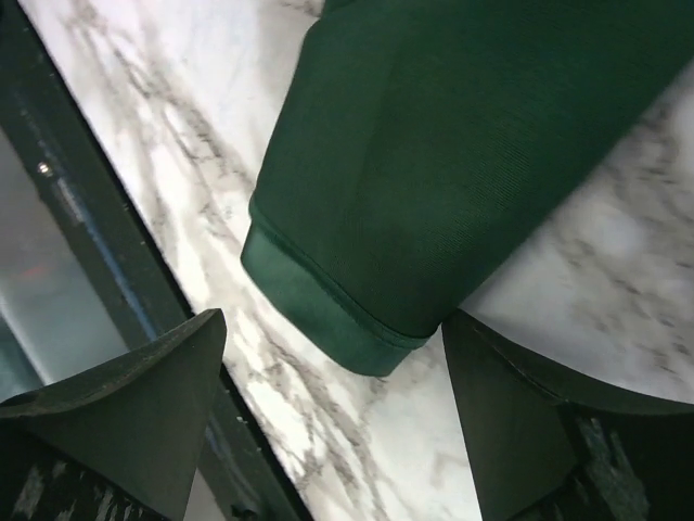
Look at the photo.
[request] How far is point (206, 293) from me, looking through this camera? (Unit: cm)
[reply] About 25.3 cm.
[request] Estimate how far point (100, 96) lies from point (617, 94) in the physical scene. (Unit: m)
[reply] 0.256 m or so.
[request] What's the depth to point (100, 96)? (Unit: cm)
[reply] 23.9 cm or so.
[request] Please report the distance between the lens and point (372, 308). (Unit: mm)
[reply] About 140 mm.
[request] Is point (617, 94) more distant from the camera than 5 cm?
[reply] Yes.
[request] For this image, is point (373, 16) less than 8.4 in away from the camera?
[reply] Yes.
